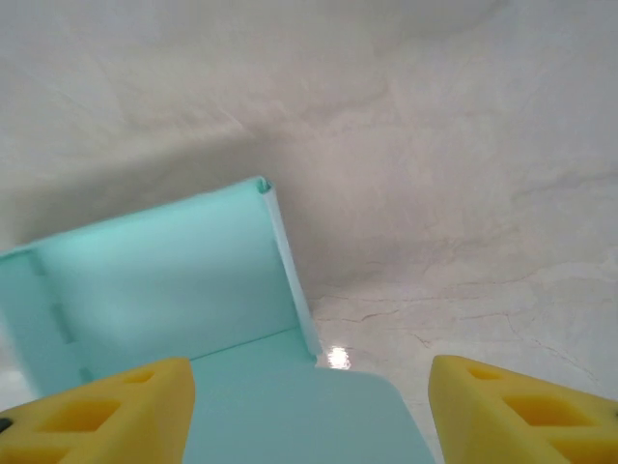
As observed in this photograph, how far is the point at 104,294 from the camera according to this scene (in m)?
0.231

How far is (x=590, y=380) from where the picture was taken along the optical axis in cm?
31.0

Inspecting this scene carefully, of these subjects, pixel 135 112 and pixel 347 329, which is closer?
pixel 135 112

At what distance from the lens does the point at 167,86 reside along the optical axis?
0.699 feet

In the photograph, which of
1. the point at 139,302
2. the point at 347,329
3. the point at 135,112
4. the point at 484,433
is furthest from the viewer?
the point at 347,329

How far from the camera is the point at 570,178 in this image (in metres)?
0.268

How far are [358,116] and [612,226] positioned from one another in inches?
8.48

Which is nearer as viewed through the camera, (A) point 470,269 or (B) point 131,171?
(B) point 131,171

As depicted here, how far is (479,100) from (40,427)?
10.61 inches

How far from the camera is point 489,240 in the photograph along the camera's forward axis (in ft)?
0.879

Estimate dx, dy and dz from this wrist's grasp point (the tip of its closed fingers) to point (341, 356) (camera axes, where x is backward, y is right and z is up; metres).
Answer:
(-0.174, 0.024, -0.051)

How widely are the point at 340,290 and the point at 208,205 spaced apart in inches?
4.05

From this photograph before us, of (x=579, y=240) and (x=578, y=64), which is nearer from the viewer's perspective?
(x=578, y=64)

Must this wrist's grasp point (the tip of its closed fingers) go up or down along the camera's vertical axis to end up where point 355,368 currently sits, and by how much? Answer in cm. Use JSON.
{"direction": "down", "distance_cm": 6.2}

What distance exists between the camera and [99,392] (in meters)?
0.072

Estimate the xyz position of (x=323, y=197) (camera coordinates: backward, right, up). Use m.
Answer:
(-0.241, 0.012, 0.023)

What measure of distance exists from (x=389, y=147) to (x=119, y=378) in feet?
0.676

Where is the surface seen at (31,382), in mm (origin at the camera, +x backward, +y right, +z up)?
(-223, -162, -88)

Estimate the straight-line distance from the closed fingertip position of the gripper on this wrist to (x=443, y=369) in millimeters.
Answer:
31

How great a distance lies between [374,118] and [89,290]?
0.670ft

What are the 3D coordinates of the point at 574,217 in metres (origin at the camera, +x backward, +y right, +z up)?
(-0.276, 0.198, 0.012)

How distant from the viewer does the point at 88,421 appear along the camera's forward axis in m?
0.072

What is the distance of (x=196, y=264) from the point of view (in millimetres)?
236

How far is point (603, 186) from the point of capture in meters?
0.274

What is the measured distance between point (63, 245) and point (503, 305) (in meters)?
0.300

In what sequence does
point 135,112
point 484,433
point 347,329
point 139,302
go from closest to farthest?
point 484,433 < point 135,112 < point 139,302 < point 347,329

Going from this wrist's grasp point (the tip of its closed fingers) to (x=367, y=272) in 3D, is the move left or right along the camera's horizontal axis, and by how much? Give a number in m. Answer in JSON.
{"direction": "right", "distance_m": 0.041}
